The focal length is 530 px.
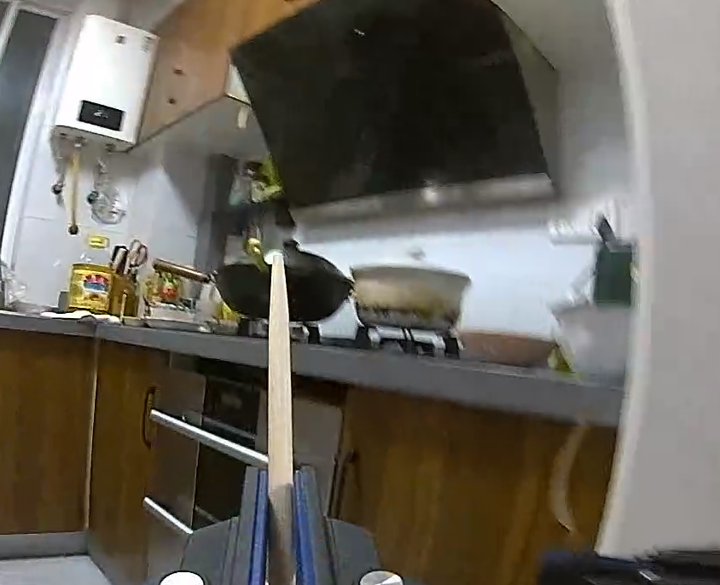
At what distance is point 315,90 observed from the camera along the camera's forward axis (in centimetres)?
140.5

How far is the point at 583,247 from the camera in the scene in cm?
111.0

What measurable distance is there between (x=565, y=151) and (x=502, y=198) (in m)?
0.20

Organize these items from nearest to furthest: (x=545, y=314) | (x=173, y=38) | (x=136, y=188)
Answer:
1. (x=545, y=314)
2. (x=173, y=38)
3. (x=136, y=188)

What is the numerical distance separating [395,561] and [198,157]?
1.87m

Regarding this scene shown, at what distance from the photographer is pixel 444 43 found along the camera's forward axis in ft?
3.67

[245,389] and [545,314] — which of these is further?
[545,314]

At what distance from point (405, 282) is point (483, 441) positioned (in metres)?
0.44

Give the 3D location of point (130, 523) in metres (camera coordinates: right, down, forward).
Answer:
(-0.597, 0.605, 1.192)

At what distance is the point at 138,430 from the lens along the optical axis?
3.972 ft

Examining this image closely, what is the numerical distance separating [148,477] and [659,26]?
51.41 inches

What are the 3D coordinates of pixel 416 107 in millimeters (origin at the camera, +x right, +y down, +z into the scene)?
(150, -457, 1245)

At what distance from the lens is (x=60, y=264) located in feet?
6.14

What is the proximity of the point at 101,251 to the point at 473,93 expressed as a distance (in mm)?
1438

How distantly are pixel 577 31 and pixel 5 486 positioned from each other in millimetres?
1942

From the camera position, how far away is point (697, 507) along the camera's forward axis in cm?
32.6

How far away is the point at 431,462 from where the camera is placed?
2.087 feet

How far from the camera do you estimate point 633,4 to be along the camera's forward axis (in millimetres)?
410

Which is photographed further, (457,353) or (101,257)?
(101,257)

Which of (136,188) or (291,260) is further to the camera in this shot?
(136,188)

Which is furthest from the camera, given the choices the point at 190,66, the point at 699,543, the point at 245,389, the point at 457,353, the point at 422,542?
the point at 190,66

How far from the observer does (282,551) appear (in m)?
0.10

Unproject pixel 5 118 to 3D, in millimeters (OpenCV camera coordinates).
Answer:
(-1469, -812, 1797)
